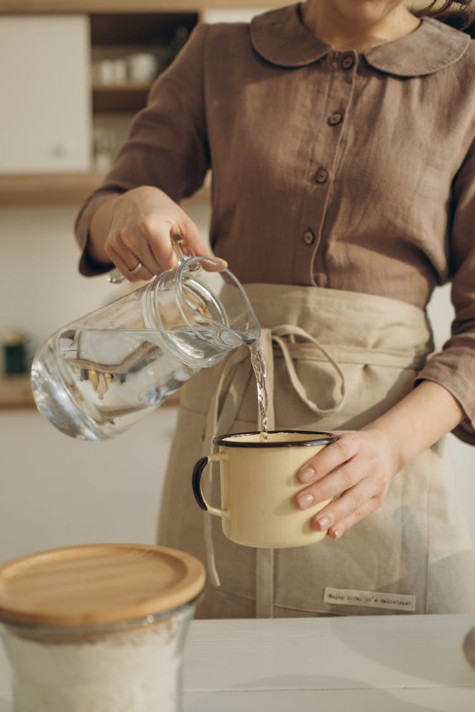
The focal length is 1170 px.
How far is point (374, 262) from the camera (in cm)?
109.6
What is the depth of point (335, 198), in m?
1.102
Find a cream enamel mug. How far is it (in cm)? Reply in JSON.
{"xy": [263, 487], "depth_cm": 82.4}
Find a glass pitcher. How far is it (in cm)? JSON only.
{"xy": [140, 349], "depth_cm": 83.9}
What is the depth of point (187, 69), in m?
1.184
